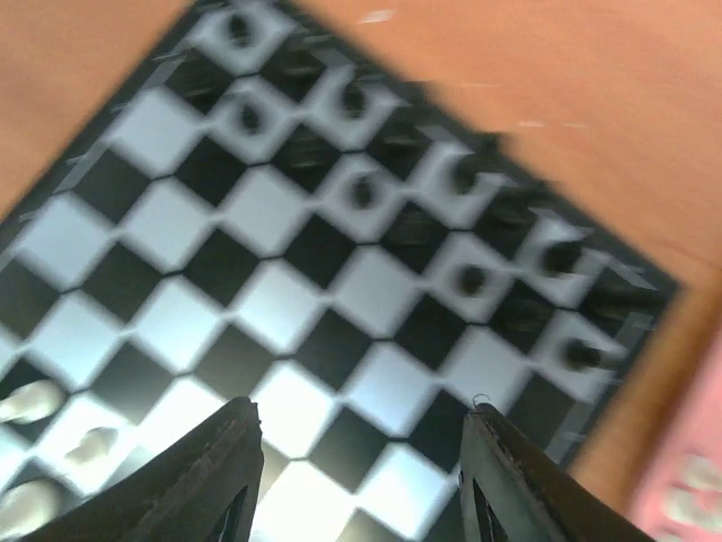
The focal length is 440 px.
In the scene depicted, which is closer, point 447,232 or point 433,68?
point 447,232

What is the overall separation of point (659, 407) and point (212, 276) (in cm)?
23.2

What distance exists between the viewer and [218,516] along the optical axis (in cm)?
7.3

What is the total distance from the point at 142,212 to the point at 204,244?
0.03m

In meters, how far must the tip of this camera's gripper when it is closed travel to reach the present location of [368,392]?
0.11

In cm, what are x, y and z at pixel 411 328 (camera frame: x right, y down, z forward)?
(2.3, 2.6, 20.3)

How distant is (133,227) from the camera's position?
0.20 m

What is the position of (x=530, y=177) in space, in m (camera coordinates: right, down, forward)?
(0.083, -0.046, 0.217)

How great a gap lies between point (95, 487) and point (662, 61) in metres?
0.36

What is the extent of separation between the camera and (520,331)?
0.678ft

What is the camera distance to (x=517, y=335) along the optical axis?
8.13 inches

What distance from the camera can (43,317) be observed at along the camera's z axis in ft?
0.63

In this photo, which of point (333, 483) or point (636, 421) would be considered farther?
point (636, 421)

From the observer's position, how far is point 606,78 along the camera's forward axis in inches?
9.49

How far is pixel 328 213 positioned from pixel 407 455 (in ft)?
0.38

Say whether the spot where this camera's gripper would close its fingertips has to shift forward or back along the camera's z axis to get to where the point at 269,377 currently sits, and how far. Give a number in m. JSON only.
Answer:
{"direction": "forward", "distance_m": 0.101}

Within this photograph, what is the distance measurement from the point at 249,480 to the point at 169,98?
18.5 centimetres

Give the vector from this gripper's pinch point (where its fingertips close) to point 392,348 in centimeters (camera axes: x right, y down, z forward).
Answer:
(1.3, 0.2, 10.6)

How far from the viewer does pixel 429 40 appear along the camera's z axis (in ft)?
0.77

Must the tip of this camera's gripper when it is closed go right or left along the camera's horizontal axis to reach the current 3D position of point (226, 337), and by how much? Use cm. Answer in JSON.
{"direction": "left", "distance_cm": 6.2}

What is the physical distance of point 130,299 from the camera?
19.6 cm

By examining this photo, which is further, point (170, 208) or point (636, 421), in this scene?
point (636, 421)

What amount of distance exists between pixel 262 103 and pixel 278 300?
0.307 feet

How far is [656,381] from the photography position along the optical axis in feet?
0.74

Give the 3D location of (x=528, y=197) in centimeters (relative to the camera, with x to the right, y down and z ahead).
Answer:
(7.5, -3.3, 19.8)
